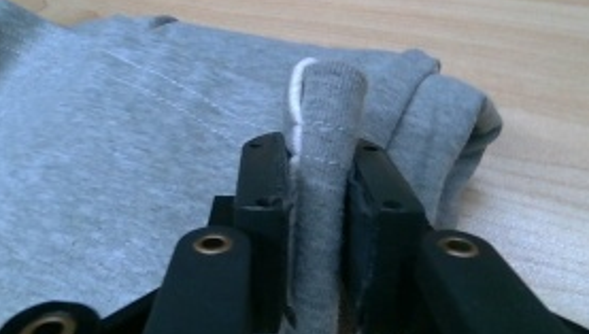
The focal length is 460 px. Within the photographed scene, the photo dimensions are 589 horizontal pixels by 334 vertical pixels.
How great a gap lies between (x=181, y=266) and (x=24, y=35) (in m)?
0.17

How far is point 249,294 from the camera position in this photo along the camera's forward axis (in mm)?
62

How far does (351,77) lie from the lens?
0.09m

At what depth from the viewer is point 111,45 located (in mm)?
170

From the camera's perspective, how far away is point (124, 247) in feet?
0.39

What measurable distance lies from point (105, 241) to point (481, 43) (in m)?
0.15

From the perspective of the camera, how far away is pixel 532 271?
0.14 meters

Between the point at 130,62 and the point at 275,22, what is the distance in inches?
3.23

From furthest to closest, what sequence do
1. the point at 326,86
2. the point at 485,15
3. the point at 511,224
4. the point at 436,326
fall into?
the point at 485,15
the point at 511,224
the point at 326,86
the point at 436,326

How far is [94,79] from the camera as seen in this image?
0.539 ft

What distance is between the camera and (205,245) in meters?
0.07

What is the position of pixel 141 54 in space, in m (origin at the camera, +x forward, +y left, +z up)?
(0.163, 0.055, 0.041)

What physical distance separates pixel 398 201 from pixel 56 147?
0.13m

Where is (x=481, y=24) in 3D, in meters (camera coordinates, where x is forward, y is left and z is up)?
(0.189, -0.075, 0.058)

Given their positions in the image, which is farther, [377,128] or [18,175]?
[18,175]

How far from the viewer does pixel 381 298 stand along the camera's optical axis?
0.254 ft

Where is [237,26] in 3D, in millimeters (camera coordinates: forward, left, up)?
(225, 29, 69)

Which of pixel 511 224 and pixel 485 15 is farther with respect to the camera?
pixel 485 15

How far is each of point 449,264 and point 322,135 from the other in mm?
35

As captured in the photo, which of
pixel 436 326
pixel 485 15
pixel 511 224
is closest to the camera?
pixel 436 326

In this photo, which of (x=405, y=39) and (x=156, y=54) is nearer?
(x=156, y=54)

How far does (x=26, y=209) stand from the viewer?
0.15 meters

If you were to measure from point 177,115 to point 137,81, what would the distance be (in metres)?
0.03
